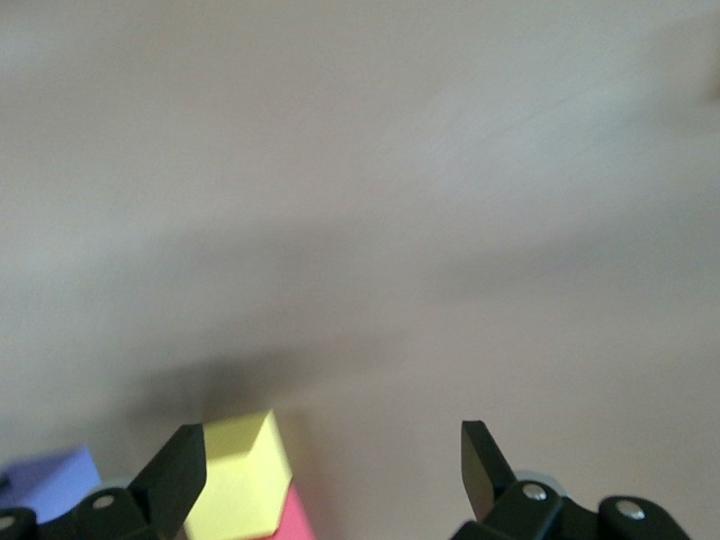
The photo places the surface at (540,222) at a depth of 32.4 cm.
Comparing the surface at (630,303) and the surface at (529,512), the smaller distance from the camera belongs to the surface at (529,512).
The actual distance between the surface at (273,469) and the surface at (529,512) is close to 27.1 cm.
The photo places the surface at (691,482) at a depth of 35.8 cm.
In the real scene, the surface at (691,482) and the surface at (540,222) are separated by 25.6 cm, point to point.
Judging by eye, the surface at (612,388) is 34.6 cm from the camera.
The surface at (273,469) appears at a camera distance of 32.8 cm.
